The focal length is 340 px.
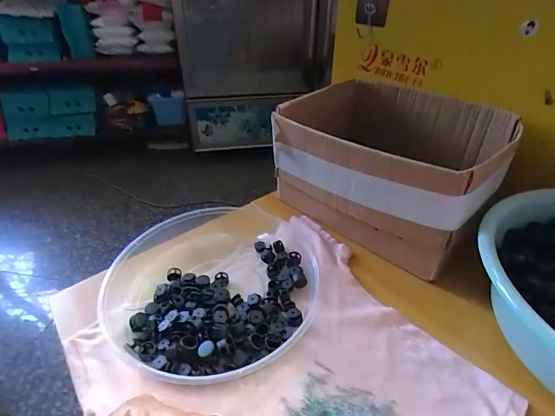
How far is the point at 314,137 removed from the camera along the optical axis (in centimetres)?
41.4

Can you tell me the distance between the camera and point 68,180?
1469 mm

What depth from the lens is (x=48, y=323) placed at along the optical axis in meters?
0.997

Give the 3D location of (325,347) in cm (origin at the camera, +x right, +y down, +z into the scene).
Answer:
(4.9, 14.1, 34.2)

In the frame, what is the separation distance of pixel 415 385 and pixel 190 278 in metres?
0.260

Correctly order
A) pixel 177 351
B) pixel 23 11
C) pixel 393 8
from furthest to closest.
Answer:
pixel 23 11 → pixel 393 8 → pixel 177 351

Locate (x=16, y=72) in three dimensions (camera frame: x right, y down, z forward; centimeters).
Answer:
(-104.3, -54.2, 135.3)

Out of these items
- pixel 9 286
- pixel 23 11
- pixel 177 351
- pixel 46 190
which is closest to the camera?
pixel 177 351

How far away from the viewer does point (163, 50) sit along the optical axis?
140.9 centimetres

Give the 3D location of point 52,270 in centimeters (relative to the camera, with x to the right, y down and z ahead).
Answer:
(-76.2, 21.2, 114.7)

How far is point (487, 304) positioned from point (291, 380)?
236 millimetres

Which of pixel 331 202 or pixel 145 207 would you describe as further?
pixel 145 207

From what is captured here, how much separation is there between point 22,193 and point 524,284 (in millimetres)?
1692

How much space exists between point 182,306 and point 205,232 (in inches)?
5.77

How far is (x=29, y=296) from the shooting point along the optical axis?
106.2 centimetres

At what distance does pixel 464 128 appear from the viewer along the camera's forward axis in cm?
50.4

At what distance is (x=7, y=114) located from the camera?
146.6 cm

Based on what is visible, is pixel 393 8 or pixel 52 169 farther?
pixel 52 169

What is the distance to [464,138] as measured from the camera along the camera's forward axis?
511 mm

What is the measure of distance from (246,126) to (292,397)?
4.590 feet

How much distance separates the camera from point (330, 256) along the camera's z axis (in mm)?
439

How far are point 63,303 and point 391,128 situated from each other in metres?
1.080

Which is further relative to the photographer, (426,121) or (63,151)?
(63,151)
